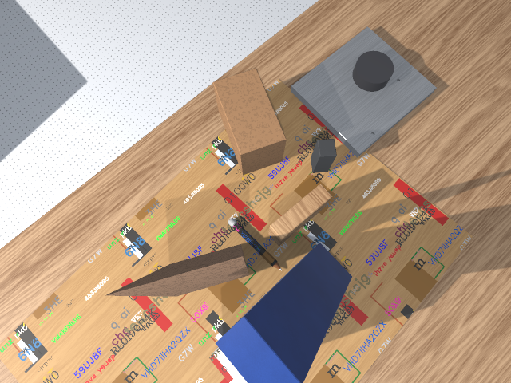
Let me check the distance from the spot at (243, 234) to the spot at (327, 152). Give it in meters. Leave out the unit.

0.136

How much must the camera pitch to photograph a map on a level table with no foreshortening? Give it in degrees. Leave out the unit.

16

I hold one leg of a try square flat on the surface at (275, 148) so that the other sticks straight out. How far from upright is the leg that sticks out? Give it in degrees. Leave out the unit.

90

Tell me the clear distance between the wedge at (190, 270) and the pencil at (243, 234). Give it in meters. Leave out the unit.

0.007

